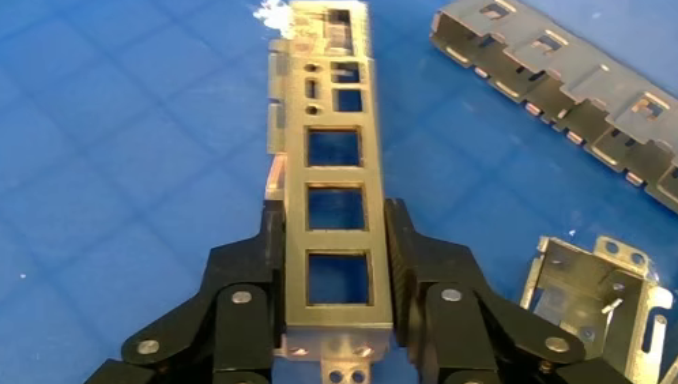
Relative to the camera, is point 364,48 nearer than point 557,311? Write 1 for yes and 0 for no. 0
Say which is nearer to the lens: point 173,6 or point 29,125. Point 29,125.
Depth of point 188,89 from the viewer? 20.9 centimeters.
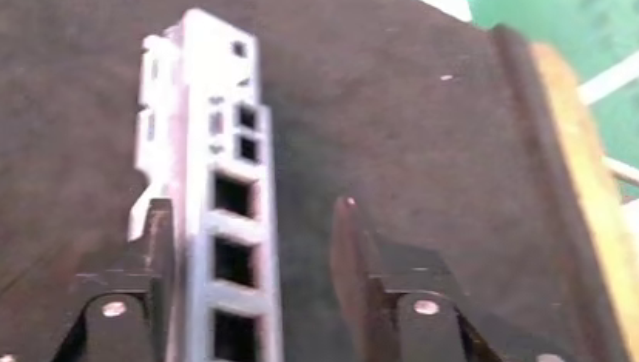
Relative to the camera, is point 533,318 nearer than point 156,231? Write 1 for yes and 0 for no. 0
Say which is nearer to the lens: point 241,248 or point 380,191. Point 241,248.
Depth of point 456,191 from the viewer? 29.0 centimeters.
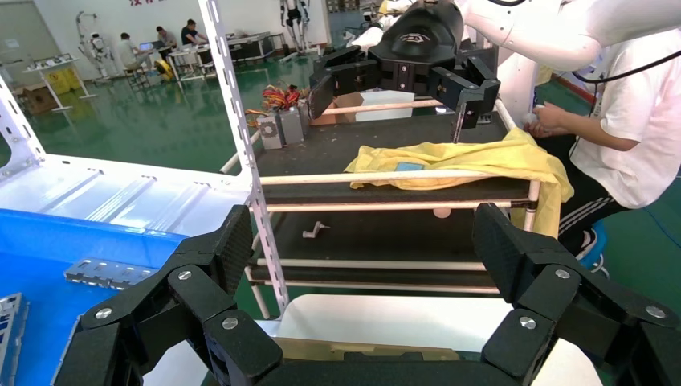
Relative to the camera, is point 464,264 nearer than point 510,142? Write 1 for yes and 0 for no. 0
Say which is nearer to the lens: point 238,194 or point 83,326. Point 83,326.
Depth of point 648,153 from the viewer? 102.4 centimeters.
